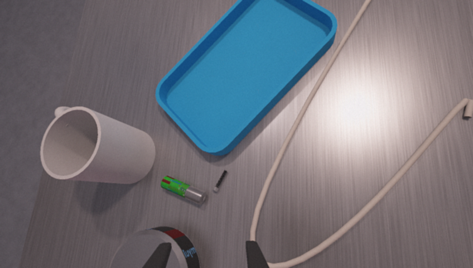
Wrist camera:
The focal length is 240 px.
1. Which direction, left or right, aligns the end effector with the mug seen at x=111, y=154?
Left.
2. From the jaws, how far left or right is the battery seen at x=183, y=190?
Left 1.5 inches.
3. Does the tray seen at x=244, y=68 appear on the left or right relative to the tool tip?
Right.
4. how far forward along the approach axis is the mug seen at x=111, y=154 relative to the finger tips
Approx. 4.7 inches.
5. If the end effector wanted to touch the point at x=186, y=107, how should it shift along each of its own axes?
Left 1.6 inches, up 1.3 inches, forward 7.6 inches.
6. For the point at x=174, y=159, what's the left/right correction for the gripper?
Left 2.2 inches.
